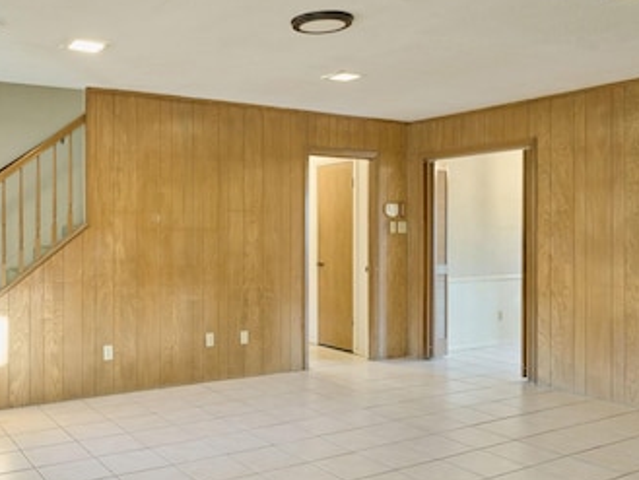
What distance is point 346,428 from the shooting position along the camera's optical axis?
15.1 ft

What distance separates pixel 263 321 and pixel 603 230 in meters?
2.90

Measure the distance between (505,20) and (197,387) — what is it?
3.70 metres

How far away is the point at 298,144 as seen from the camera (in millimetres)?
6418

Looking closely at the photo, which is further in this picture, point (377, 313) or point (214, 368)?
point (377, 313)

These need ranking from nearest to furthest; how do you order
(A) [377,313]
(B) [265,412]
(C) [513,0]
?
(C) [513,0]
(B) [265,412]
(A) [377,313]

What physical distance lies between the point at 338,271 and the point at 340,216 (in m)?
0.60

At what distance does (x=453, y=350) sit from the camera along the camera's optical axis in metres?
7.62

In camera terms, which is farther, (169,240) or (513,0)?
(169,240)

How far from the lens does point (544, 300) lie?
19.9 feet

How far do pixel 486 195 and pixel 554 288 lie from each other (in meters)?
2.33

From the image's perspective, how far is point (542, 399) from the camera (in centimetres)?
562

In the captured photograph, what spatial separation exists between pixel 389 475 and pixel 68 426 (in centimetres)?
218

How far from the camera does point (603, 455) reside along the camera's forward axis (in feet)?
14.0

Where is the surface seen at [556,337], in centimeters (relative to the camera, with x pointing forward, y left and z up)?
(600, -195, -81)

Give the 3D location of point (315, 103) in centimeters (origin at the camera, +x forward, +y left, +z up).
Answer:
(609, 5, 122)

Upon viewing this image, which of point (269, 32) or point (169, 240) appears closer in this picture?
point (269, 32)

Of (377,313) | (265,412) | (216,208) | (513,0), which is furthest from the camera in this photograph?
(377,313)

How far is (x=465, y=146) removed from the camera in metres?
6.69

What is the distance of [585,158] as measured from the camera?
5737 millimetres

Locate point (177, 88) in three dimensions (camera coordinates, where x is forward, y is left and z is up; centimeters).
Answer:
(532, 115, 122)

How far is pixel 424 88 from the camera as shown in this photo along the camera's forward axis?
551 centimetres

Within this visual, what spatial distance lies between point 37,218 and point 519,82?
12.6ft
